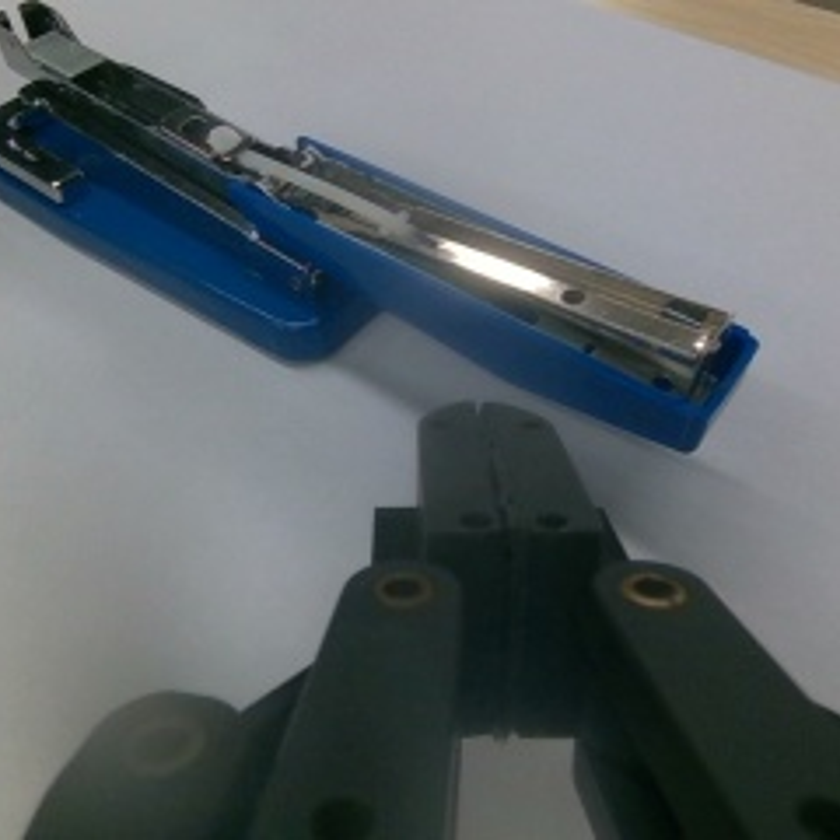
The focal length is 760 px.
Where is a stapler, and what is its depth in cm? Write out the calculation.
Pixel: (281, 236)
Endpoints: (293, 360), (380, 168)
Apparent span = √((380 − 293)² + (360 − 168)²) = 211 px
True span ≈ 4.7 cm
Depth = focal length × true span / apparent span = 760 × 4.7 / 211 = 16.9 cm
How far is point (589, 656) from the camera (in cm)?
7.3
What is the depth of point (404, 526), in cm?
8.8
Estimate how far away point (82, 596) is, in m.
0.143
